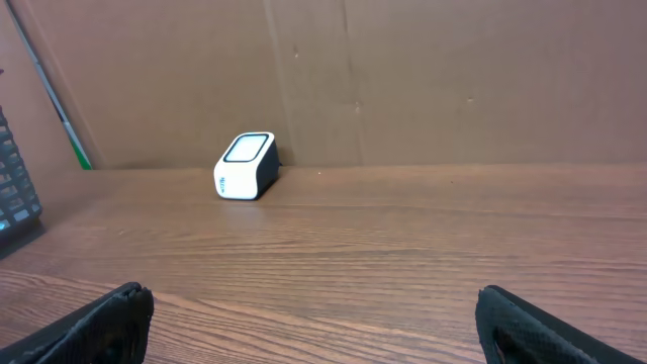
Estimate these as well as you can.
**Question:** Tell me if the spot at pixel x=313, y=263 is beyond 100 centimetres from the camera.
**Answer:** no

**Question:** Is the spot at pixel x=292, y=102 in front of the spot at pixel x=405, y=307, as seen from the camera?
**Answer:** no

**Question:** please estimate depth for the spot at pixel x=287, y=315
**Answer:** approximately 33.4 centimetres

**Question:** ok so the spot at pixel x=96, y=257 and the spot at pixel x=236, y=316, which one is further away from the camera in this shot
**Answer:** the spot at pixel x=96, y=257

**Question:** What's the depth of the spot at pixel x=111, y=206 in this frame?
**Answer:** approximately 66.1 centimetres

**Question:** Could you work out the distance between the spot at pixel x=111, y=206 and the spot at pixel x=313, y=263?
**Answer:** approximately 49.2 centimetres

